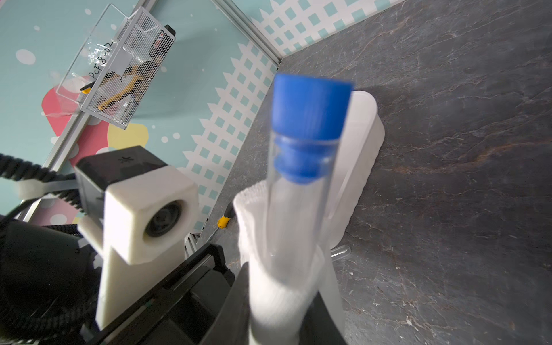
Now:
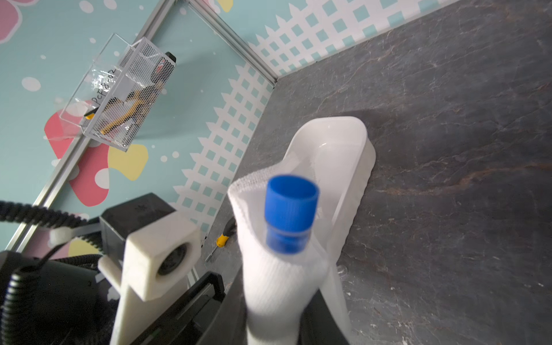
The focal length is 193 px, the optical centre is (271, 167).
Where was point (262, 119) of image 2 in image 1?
[265, 101]
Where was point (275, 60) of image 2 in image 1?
[280, 38]
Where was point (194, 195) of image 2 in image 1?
[196, 177]
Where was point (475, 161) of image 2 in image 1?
[494, 136]
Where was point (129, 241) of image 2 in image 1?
[109, 192]
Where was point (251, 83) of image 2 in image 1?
[254, 63]
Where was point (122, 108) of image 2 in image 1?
[119, 83]
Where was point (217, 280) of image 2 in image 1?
[218, 251]
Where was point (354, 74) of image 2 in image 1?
[363, 49]
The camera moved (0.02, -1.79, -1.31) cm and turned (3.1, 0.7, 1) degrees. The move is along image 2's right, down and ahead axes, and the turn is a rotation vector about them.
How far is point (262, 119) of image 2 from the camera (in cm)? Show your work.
Match in image 1: (265, 101)
Lens distortion: small
Without the rotation = (265, 101) rotated by (-3.1, -0.7, -1) degrees = (262, 113)
Disparity in y = 113 - 119 = -6 px, too small to triangulate
Depth: about 72.7 cm
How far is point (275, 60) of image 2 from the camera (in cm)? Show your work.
Match in image 1: (280, 38)
Lens distortion: small, but non-square pixels can throw off triangulation
Depth: about 74.5 cm
